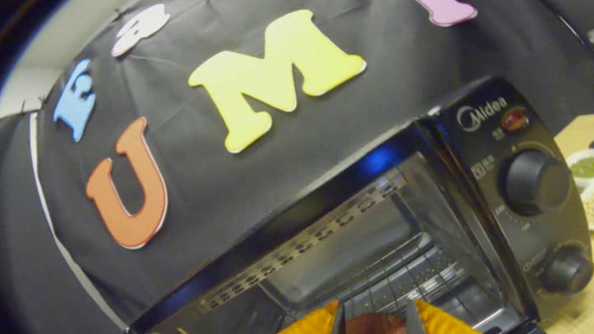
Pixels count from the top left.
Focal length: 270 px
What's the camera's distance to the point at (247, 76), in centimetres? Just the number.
58.6

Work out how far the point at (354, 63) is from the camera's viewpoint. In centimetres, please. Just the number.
54.0

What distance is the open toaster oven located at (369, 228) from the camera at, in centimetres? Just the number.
32.8

